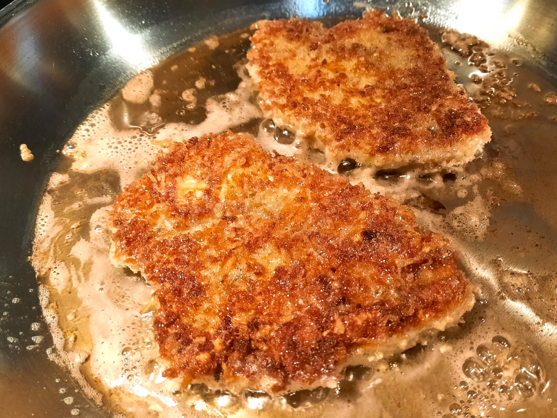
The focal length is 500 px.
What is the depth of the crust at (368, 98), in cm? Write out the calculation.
Opposite edges: (265, 114), (475, 104)
Physical size ≈ 10.6 cm
Size in pixels = √((475 - 265)² + (114 - 104)²) = 210 px
Distance = focal length · physical size / size in pixels = 500 · 10.6 / 210 = 25.2 cm
